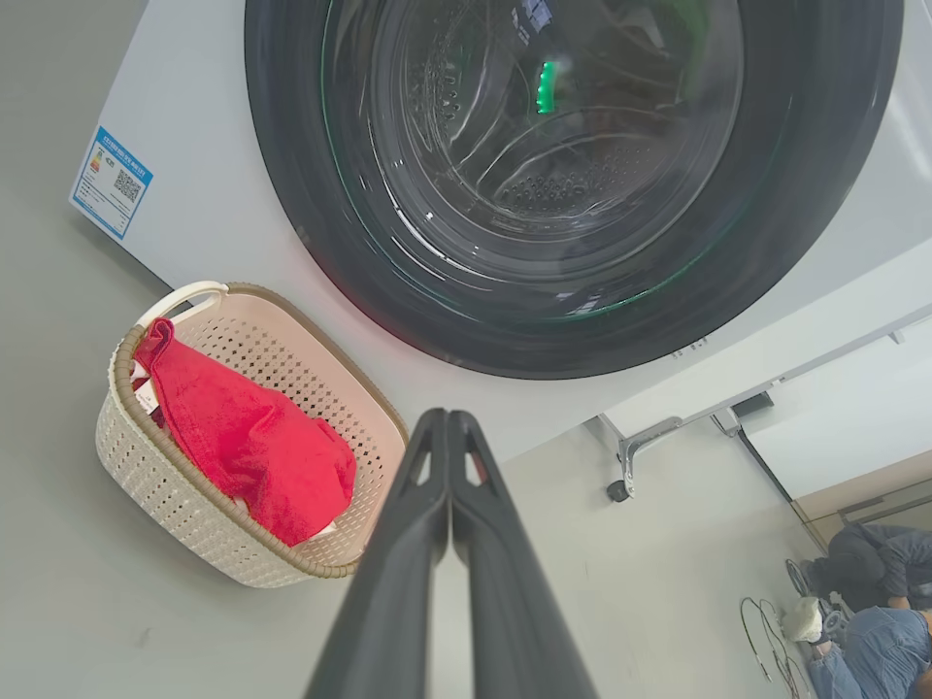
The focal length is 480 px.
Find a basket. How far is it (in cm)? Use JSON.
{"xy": [243, 326], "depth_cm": 53.7}
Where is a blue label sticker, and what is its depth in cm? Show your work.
Pixel: (114, 181)
Opposite edges: (83, 169), (142, 198)
Span in pixels = √((142 − 83)² + (198 − 169)²) = 66 px
Physical span ≈ 7.1 cm
Depth = focal length × physical span ÷ span in pixels = 480 × 7.1 ÷ 66 = 51.6 cm
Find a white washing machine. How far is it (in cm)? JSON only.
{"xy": [355, 139], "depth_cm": 43.7}
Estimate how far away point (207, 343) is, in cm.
51.2
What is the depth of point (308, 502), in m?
0.446
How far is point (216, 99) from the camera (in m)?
0.444
